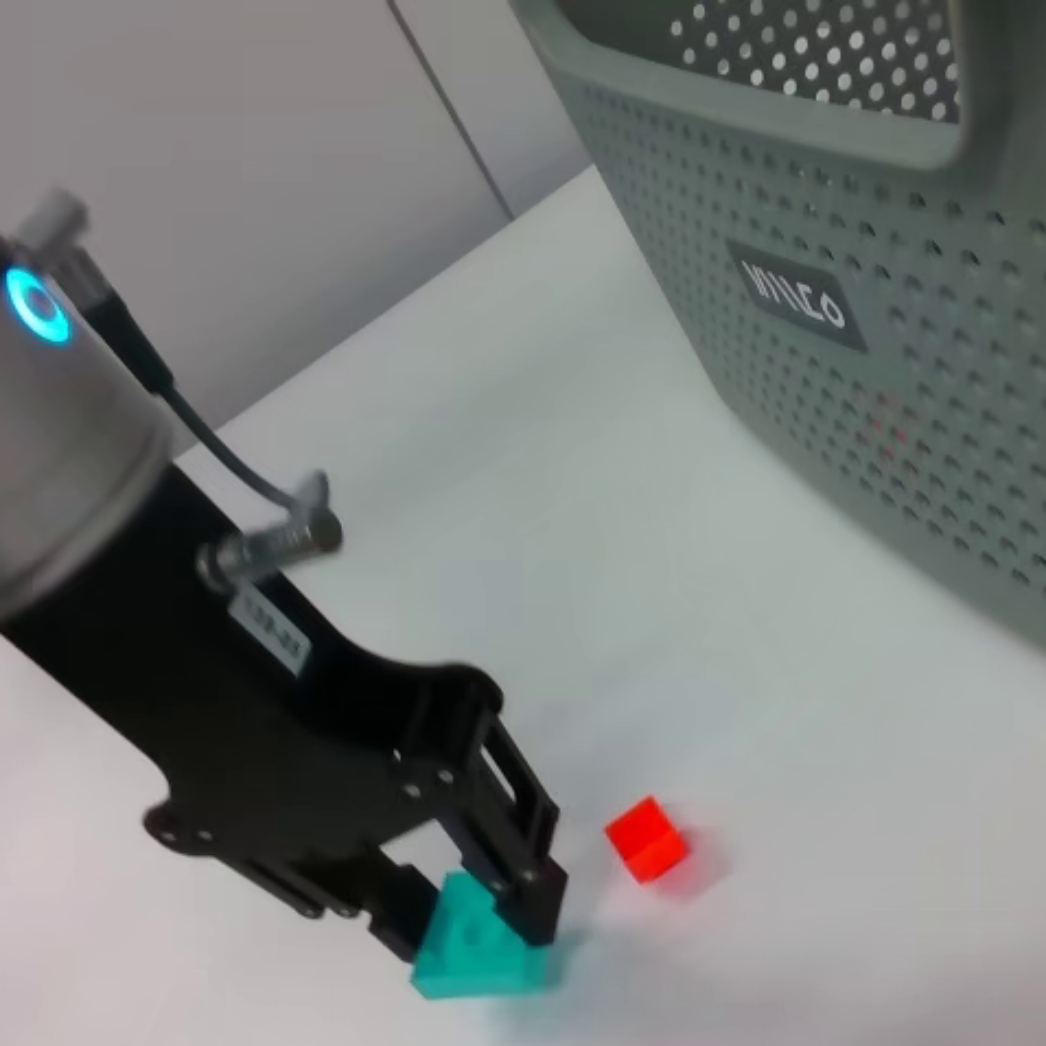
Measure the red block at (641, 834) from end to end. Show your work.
True size ≈ 1.7 cm
Endpoints: (626, 812), (666, 869)
Size in the image = √((666 - 626)² + (869 - 812)²) = 70 px
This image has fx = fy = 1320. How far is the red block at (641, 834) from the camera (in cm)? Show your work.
Depth = focal length · true size / size in the image = 1320 · 1.7 / 70 = 32.1 cm
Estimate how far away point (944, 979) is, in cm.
28.0
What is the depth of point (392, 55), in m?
0.693
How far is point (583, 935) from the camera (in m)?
0.334
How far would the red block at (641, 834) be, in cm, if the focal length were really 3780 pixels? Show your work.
Depth = focal length · true size / size in the image = 3780 · 1.7 / 70 = 91.8 cm
